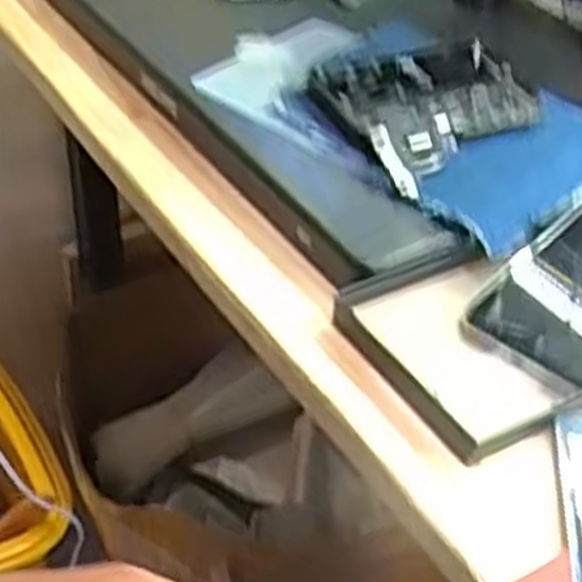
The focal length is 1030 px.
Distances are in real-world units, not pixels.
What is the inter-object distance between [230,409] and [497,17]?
1.467ft

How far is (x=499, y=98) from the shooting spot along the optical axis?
52.7cm

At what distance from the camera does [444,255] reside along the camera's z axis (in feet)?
1.522

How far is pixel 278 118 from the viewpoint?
0.522m

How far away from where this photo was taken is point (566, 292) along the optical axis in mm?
739

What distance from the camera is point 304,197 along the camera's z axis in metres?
0.505

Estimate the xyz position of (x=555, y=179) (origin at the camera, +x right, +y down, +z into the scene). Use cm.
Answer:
(12.4, -5.2, 49.0)

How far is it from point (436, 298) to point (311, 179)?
0.092 m

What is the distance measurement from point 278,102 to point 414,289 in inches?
5.03

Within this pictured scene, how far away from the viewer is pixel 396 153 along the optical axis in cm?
48.4

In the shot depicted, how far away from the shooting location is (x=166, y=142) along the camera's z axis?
54.8 cm

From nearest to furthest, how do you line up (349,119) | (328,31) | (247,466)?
(349,119) → (328,31) → (247,466)

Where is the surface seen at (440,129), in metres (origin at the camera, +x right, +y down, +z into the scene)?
(0.071, -0.076, 0.500)

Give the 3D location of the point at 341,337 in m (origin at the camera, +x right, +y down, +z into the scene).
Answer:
(0.022, 0.020, 0.444)

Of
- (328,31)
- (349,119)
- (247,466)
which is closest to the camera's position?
(349,119)

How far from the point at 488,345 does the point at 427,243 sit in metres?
0.057

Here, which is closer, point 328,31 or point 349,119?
point 349,119

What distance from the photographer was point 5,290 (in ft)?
3.042

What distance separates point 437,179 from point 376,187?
0.029 meters

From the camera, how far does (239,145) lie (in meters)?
0.524

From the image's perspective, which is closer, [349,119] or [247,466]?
[349,119]

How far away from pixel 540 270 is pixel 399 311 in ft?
0.925
